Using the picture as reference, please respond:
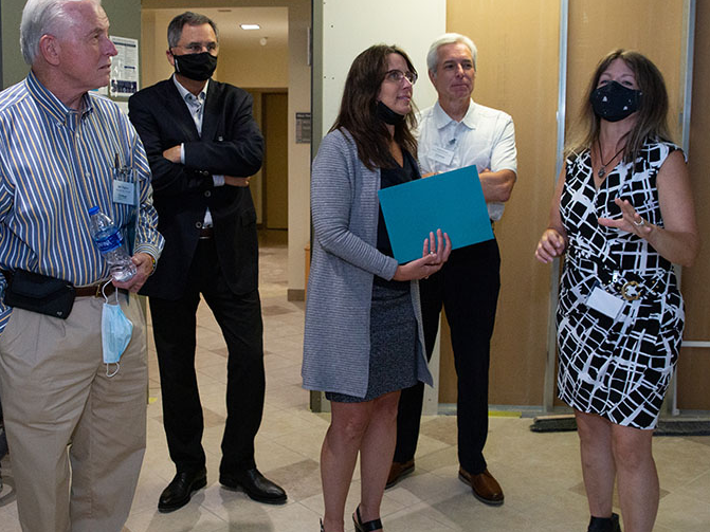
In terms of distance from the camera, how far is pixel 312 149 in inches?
170

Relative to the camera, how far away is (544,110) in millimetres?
4121

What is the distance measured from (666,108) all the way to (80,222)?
5.46 feet

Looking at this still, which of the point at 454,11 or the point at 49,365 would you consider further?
the point at 454,11

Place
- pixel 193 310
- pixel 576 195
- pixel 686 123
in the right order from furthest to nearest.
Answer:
pixel 686 123, pixel 193 310, pixel 576 195

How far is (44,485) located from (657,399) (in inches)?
66.2

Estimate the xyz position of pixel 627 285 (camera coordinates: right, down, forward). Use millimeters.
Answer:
(780, 54, 2297)

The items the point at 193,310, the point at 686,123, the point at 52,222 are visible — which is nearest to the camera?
the point at 52,222

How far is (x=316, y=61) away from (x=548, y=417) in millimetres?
2178

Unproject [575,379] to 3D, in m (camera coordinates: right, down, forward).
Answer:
(0.67, 0.34, 2.44)

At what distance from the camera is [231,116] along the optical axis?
313 cm

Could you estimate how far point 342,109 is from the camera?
247cm

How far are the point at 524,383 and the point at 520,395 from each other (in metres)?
0.07

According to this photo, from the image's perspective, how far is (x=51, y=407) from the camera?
207 cm

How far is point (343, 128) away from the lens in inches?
96.0

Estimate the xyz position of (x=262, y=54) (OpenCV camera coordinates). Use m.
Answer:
(-1.33, -3.05, 11.53)

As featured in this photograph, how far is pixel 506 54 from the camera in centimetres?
411

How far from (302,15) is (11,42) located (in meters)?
4.21

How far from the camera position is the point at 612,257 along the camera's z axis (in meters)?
2.33

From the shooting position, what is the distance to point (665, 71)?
4049mm

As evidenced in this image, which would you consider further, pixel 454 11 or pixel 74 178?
pixel 454 11

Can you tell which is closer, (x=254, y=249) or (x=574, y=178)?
(x=574, y=178)

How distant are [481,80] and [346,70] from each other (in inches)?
27.7
